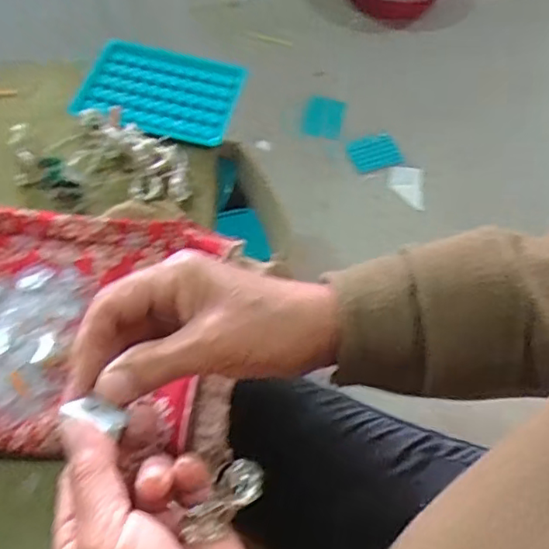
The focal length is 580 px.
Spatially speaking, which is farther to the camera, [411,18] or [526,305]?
[411,18]

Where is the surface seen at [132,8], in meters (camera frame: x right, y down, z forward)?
(-0.398, -0.744, 1.636)

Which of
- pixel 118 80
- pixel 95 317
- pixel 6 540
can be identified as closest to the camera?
pixel 95 317

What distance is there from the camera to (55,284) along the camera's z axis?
0.391 meters

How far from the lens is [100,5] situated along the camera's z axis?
5.539 ft

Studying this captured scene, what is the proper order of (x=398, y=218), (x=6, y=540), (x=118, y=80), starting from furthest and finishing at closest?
(x=398, y=218), (x=118, y=80), (x=6, y=540)

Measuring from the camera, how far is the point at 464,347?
30.5 centimetres

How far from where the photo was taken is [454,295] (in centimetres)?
29.3

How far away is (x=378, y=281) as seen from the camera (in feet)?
0.996

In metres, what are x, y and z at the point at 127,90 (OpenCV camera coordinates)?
(-0.124, -0.156, 0.495)

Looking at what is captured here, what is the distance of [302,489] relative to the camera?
0.434 m

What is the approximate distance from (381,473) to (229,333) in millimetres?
210

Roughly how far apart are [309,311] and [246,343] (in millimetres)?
36

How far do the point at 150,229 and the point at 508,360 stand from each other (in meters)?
0.244

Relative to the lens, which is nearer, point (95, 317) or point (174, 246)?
point (95, 317)

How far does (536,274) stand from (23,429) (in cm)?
30.4

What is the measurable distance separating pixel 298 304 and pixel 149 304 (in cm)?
7.4

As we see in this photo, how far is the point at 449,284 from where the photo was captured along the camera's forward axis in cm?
29.6

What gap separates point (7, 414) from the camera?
1.140 feet

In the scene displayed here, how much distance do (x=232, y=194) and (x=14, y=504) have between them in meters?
0.813

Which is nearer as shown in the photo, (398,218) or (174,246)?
(174,246)

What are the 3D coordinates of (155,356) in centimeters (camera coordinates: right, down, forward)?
(-5.6, 3.8, 27.4)

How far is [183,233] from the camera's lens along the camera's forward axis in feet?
1.344
